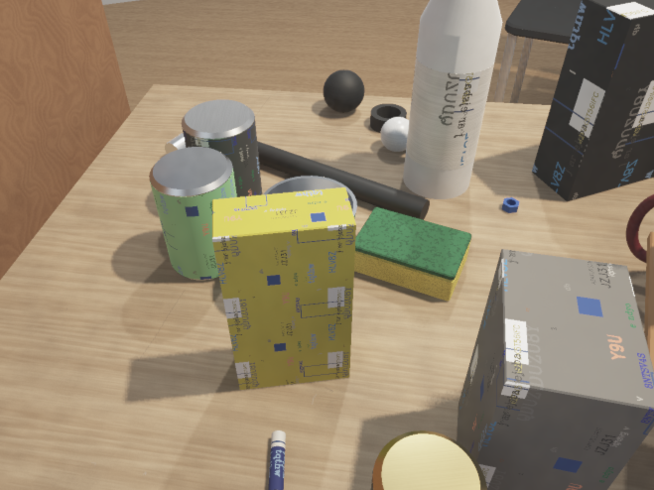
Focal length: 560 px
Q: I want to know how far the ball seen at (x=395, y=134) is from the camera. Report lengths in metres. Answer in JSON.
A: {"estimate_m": 0.678}
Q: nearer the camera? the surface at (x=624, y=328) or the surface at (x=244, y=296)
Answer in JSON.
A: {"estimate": "surface at (x=624, y=328)"}
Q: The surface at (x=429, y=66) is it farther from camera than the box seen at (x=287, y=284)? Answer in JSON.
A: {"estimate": true}
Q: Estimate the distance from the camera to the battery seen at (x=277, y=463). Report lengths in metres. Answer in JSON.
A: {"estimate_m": 0.399}
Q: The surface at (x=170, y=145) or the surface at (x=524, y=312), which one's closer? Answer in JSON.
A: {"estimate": "surface at (x=524, y=312)"}
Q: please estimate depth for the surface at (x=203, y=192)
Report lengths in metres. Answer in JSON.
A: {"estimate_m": 0.473}
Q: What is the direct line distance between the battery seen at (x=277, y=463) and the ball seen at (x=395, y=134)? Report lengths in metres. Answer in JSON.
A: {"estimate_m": 0.417}
